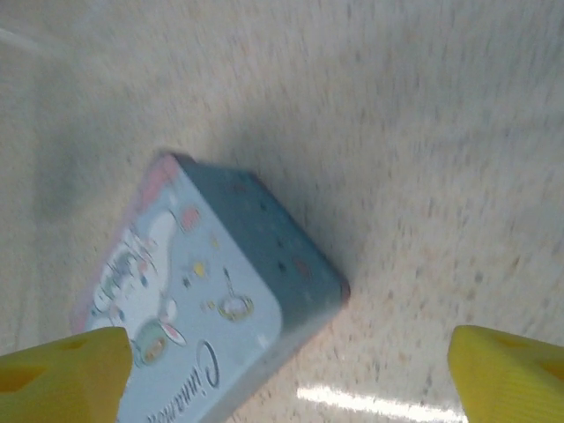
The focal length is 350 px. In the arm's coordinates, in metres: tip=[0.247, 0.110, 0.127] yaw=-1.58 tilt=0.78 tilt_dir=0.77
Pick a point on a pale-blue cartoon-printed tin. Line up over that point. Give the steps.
Pale-blue cartoon-printed tin: at (216, 285)
Where the gripper would land: (411, 287)
Error right in the image ≈ -0.073 m
Error up in the image ≈ 0.005 m
Image right, in the arm's axes = (cos(yaw), sin(yaw)) = (cos(-1.58), sin(-1.58)) = (-0.009, -1.000)
Image up, in the arm's axes = (-sin(yaw), cos(yaw)) = (1.000, -0.009)
Move = error right * image right + error up * image up = -0.073 * (-0.009, -1.000) + 0.005 * (1.000, -0.009) = (0.006, 0.073) m
Goal = tip + move = (0.247, 0.110) + (0.006, 0.073) = (0.253, 0.183) m
Length of the move = sqrt(0.006^2 + 0.073^2) = 0.073 m
Lined up already (within 0.02 m)? 0.073 >= 0.02, so no
